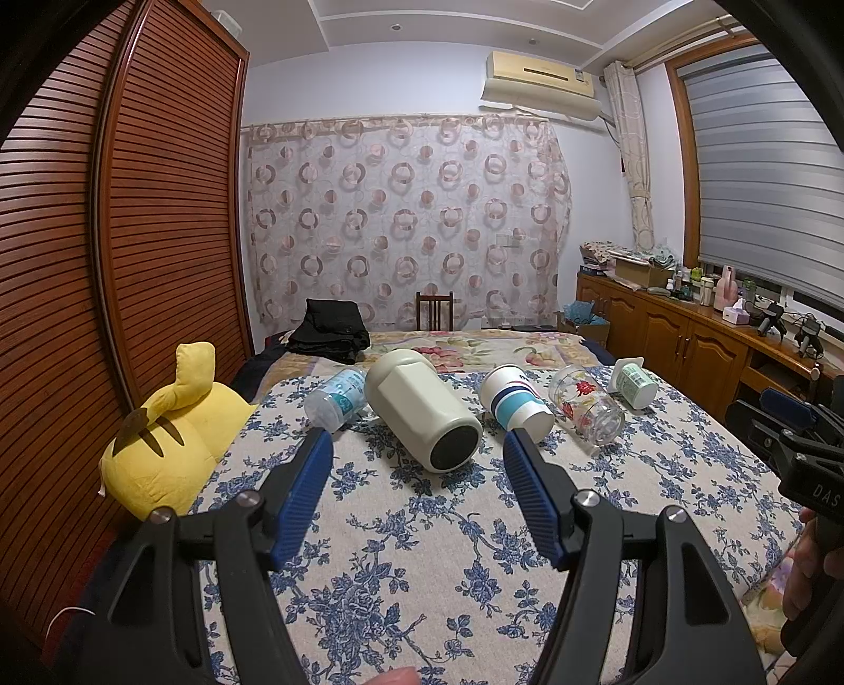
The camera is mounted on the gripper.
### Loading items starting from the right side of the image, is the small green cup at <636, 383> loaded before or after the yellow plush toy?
before

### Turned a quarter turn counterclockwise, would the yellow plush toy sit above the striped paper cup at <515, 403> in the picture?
no

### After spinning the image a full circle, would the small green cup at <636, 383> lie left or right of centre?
right

